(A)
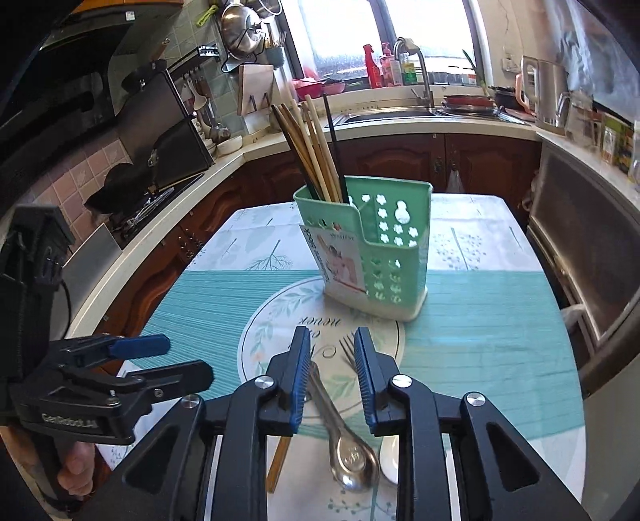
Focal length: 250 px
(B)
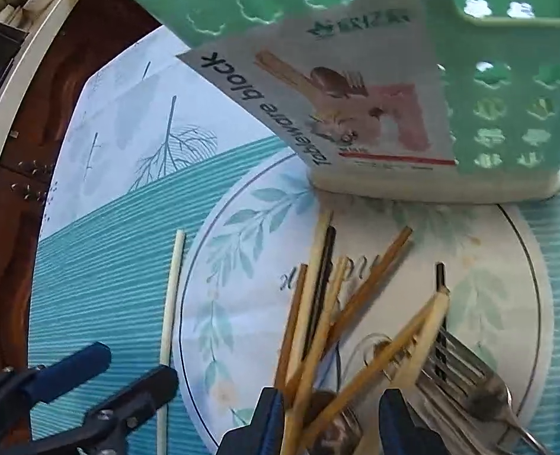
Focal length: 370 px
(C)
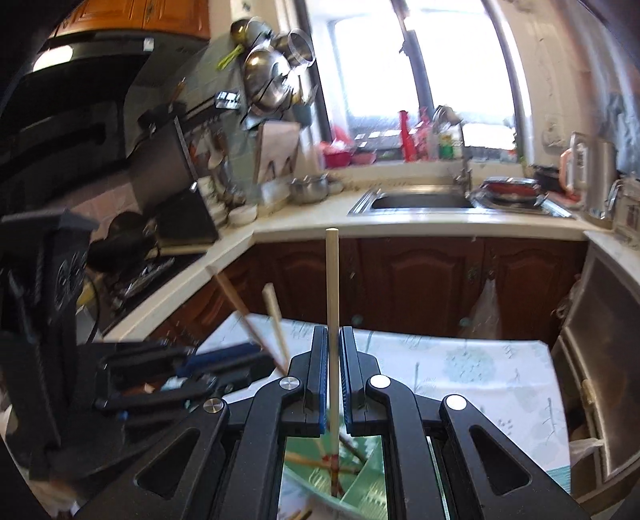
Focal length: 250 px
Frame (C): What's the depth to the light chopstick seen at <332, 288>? 0.121 m
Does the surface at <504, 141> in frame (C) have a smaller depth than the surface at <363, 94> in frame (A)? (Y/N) Y
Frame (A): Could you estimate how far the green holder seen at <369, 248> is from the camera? 0.220 m
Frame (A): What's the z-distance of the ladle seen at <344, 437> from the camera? 0.177 m
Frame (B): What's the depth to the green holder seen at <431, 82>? 0.092 m
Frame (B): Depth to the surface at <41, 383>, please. 0.147 m
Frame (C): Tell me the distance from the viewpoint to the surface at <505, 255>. 0.554 m
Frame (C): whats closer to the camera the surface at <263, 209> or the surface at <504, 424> the surface at <504, 424>
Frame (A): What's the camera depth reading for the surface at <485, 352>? 0.201 m
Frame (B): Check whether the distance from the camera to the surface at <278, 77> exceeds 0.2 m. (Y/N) N
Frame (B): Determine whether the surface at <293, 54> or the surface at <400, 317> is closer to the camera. the surface at <293, 54>
